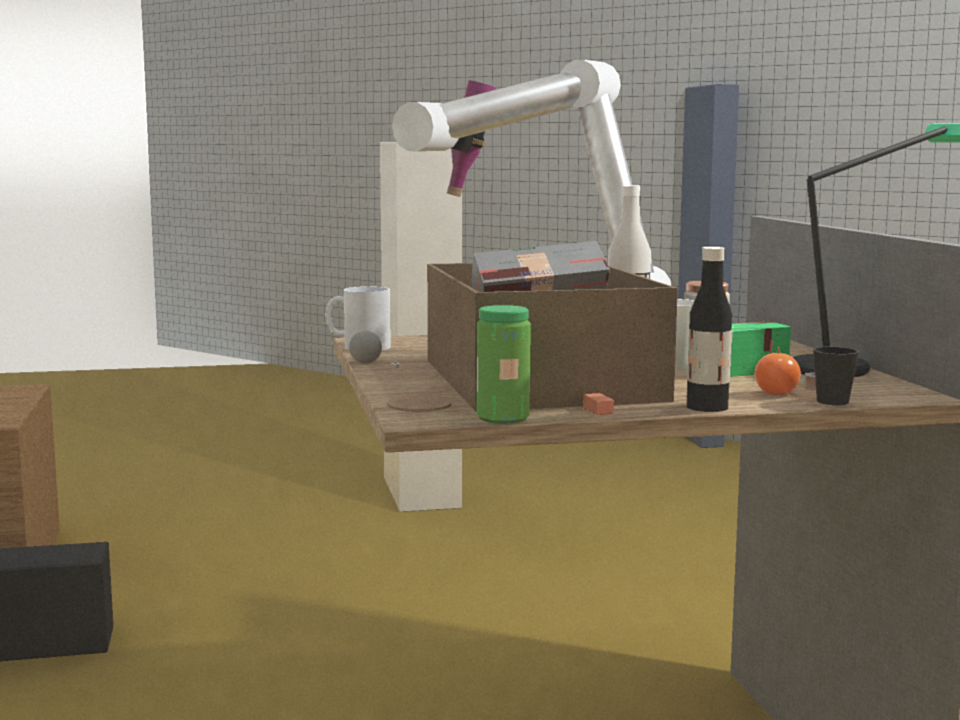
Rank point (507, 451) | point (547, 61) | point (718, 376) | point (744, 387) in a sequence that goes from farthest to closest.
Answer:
1. point (547, 61)
2. point (507, 451)
3. point (744, 387)
4. point (718, 376)

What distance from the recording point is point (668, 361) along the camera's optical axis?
1726 mm

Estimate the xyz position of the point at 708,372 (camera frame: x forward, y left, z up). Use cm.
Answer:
(166.6, -32.3, -1.8)

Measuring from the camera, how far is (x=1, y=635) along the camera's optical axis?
2666mm

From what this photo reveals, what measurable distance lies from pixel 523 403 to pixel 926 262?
27.81 inches

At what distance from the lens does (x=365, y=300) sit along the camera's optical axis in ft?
6.995

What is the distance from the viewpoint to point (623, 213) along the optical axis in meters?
2.085

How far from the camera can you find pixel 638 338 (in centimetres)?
171.0

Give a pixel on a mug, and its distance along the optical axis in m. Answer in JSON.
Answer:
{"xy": [363, 313], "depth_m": 2.137}

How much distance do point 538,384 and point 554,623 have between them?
4.459 ft

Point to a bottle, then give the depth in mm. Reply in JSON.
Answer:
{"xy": [709, 339], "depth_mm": 1658}

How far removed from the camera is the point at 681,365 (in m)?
1.987

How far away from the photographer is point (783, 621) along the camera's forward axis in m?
2.361

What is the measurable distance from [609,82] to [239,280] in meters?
4.358

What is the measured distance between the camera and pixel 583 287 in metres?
1.812

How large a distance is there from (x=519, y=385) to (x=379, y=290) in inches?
26.63

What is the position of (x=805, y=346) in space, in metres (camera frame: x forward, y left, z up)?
(2.214, -0.612, 0.025)

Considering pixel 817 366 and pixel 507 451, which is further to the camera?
pixel 507 451

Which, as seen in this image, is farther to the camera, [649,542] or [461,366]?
[649,542]
